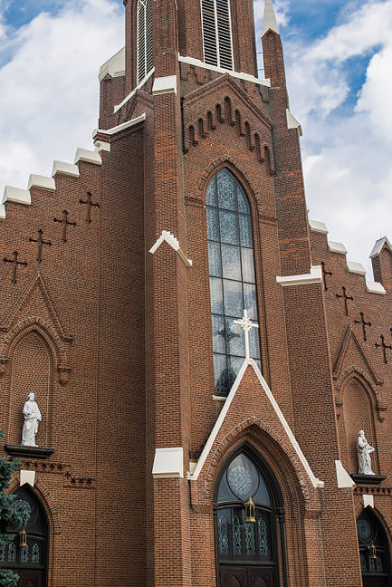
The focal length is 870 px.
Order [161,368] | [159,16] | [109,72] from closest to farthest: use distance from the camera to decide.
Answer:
1. [161,368]
2. [159,16]
3. [109,72]

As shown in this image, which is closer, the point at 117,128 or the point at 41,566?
the point at 41,566

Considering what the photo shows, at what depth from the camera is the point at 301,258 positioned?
1026 inches

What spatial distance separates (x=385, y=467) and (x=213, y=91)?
12530mm

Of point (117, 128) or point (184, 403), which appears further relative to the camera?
point (117, 128)

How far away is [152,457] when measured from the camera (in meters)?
22.3

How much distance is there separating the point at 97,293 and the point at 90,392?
2.79 metres

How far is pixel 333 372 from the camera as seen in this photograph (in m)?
27.5

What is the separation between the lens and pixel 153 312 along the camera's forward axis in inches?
885

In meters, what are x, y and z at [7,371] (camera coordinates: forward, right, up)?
(22.20, -4.80, -1.99)

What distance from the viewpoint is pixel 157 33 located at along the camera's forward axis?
1009 inches

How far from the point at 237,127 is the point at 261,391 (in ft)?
28.1

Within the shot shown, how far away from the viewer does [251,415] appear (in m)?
22.7

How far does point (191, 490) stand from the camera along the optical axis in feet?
69.4

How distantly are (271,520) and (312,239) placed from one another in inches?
376

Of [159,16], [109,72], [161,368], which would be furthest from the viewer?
[109,72]

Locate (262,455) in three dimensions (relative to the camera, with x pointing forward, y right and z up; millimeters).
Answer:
(23095, 1667, -4107)

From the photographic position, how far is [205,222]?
83.5ft

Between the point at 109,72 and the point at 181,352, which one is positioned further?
the point at 109,72

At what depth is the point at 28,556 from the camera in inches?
855

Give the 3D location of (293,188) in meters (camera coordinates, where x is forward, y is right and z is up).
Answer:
(26.81, 2.98, 3.21)

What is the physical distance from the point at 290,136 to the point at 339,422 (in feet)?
29.1

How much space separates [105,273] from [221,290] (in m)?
3.32
